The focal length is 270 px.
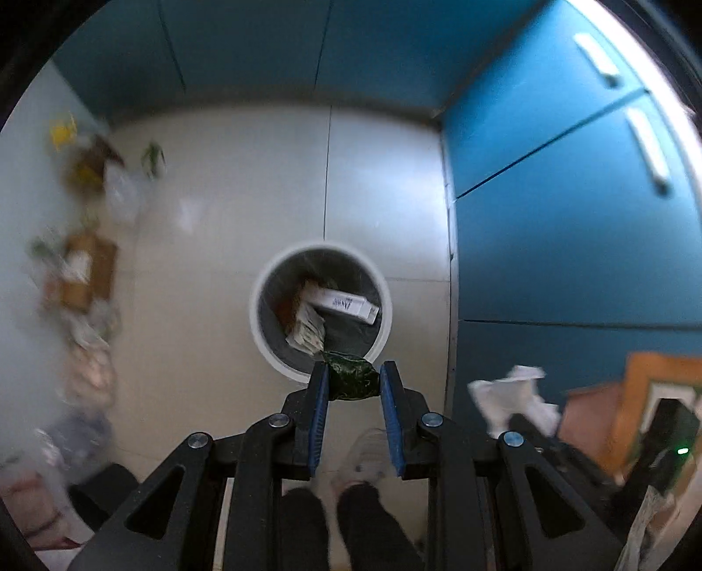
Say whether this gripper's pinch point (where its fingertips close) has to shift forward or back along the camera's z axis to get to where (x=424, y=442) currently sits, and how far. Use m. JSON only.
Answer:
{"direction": "back", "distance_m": 0.062}

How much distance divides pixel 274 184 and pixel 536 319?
28.34 inches

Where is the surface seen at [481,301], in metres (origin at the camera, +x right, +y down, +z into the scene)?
(0.316, 0.013, 0.583)

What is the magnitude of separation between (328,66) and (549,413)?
0.836m

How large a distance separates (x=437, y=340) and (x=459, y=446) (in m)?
0.744

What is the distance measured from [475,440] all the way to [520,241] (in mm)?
518

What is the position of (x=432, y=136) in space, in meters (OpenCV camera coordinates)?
(0.291, -0.560, 0.788)

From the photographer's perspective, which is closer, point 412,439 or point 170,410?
point 412,439

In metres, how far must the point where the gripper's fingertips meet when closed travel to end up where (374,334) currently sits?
0.365

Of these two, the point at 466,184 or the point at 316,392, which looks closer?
the point at 316,392

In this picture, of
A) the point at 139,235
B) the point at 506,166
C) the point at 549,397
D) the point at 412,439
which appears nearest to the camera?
the point at 412,439

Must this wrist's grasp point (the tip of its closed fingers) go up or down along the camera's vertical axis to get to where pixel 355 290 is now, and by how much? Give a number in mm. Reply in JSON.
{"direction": "up", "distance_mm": 46}

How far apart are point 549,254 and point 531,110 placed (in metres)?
0.307

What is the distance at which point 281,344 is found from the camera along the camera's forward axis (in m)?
0.510

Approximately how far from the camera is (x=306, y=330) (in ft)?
1.837

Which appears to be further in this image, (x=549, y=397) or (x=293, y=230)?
(x=293, y=230)

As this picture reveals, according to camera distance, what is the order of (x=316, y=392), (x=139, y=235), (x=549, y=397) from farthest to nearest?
(x=139, y=235), (x=549, y=397), (x=316, y=392)

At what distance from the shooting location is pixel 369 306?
472 millimetres

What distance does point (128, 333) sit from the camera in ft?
1.902

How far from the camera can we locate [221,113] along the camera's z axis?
2.141ft

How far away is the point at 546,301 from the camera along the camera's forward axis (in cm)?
38.7

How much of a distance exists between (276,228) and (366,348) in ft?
1.330

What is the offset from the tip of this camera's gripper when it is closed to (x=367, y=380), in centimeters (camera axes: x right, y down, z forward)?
(0.9, 0.6, -0.6)

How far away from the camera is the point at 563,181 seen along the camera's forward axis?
1.058 feet

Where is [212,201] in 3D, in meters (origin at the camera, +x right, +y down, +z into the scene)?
(-0.386, -0.266, 0.648)

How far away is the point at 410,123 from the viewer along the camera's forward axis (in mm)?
774

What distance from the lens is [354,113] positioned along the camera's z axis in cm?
73.5
